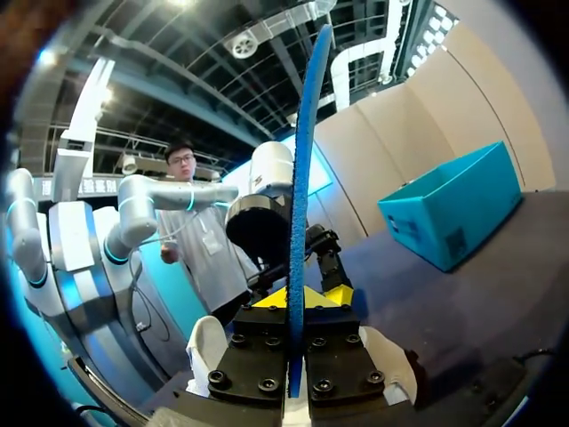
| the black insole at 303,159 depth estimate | 3.0 in |
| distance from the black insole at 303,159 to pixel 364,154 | 78.5 in |
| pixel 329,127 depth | 74.5 in |
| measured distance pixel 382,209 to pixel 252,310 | 21.8 in |
